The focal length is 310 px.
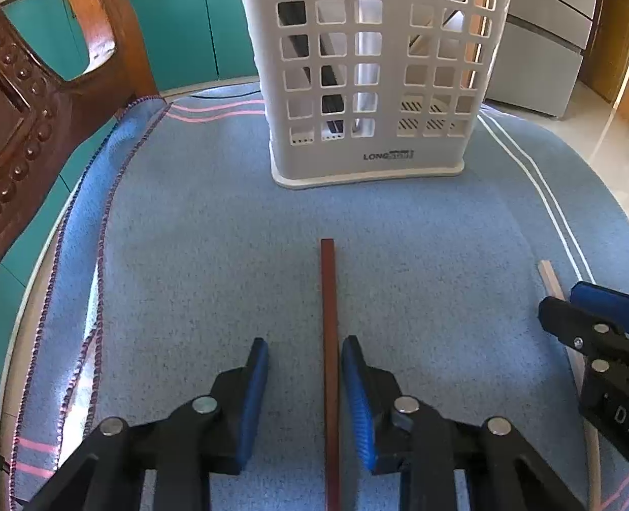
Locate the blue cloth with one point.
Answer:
(214,248)

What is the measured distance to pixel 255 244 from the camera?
0.164 m

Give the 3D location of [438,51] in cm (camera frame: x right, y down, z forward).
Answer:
(6.6, -10.8, 12.9)

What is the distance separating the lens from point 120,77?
0.162 meters

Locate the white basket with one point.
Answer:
(368,69)

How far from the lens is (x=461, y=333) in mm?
130

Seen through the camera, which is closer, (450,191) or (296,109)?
(296,109)

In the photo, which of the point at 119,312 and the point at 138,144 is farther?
the point at 138,144

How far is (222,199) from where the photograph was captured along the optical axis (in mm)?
184

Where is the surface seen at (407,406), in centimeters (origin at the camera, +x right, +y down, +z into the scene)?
(2.5, 4.0, 7.4)

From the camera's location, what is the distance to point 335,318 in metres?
0.137

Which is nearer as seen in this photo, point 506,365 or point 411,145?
point 506,365

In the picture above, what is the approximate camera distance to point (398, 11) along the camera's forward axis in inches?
4.31

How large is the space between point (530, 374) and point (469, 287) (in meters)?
0.056

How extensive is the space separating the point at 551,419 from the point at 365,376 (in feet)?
0.332

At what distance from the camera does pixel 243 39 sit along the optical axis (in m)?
1.125

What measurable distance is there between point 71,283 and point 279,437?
0.139m

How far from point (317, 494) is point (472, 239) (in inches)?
5.95

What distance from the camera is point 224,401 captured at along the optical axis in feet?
0.255
